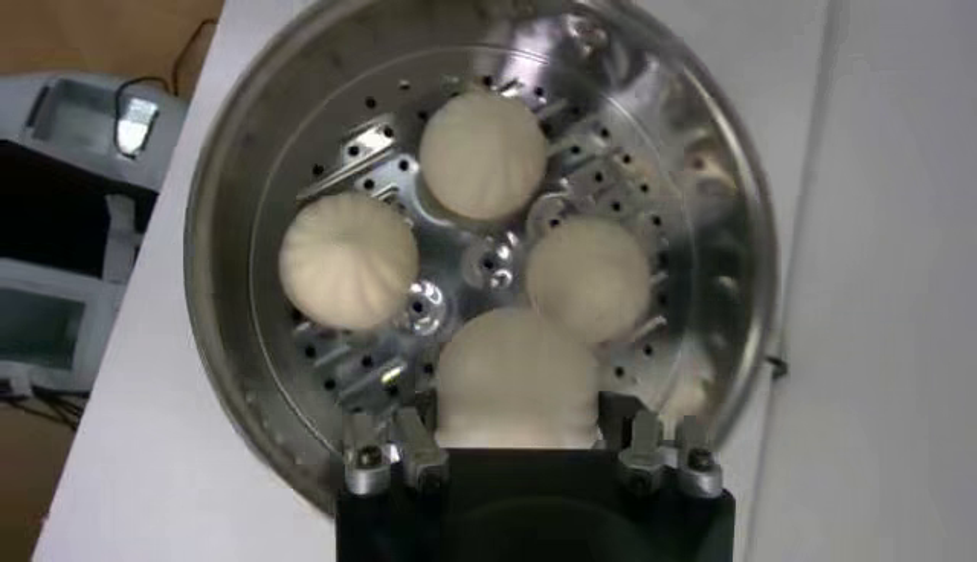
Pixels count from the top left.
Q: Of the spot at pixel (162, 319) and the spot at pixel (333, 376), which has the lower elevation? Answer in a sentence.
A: The spot at pixel (162, 319) is lower.
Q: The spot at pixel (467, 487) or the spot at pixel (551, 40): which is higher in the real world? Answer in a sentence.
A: It's the spot at pixel (467, 487).
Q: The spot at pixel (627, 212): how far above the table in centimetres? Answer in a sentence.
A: Its height is 11.9 centimetres.
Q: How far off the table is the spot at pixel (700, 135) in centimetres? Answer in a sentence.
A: Its height is 16.7 centimetres.
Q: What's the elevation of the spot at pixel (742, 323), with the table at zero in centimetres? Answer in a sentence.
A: Its height is 17.5 centimetres.
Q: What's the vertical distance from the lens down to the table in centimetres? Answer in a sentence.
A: The camera is at 43.8 centimetres.
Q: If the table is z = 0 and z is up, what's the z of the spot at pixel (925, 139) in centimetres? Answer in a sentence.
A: Its height is 0.0 centimetres.
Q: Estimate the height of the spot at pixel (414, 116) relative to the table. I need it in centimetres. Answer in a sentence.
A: Its height is 12.8 centimetres.
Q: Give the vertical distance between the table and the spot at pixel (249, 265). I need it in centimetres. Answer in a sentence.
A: Its height is 14.8 centimetres.
